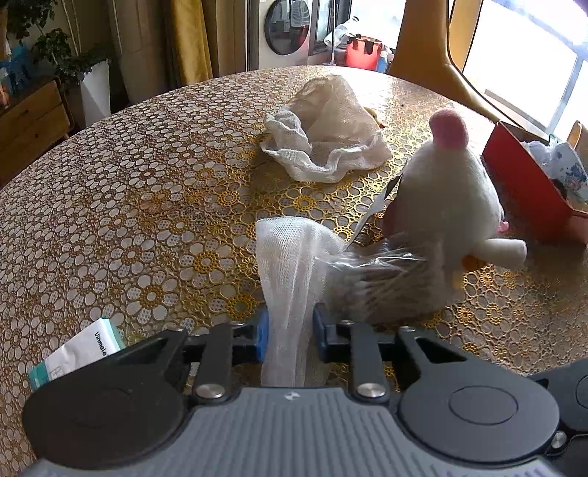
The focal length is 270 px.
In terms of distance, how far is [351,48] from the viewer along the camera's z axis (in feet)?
6.123

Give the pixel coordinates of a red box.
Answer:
(525, 187)

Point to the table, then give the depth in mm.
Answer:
[110,176], 251 mm

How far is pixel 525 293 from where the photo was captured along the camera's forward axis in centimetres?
18.8

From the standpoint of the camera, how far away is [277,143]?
0.251m

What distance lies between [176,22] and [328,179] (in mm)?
1352

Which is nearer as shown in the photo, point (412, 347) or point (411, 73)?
point (412, 347)

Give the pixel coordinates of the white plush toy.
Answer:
(448,194)

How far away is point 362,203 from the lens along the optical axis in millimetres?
241

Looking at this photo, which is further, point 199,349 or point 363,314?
point 363,314

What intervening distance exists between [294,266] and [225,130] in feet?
0.763

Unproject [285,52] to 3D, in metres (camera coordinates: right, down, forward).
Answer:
(-0.039, -1.316, 1.557)

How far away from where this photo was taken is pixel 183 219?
21.9 cm

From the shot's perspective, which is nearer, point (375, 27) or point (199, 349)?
point (199, 349)

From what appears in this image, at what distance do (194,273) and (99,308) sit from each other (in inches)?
3.19

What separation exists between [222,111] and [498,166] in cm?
39.3

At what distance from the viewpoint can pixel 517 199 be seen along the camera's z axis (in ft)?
0.862

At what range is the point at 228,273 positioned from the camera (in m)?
0.191

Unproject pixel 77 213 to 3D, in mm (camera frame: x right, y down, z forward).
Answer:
(-219, -32, 217)

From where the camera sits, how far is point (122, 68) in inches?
42.36
